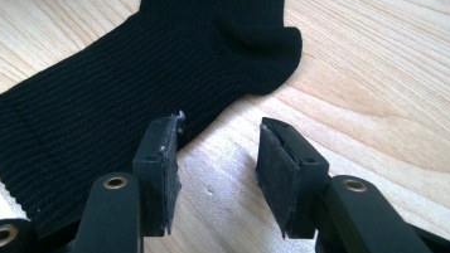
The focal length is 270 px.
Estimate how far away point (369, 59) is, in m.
0.141
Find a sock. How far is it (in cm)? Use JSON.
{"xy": [54, 132], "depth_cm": 10.2}
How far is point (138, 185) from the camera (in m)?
0.068
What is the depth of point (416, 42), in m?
0.148
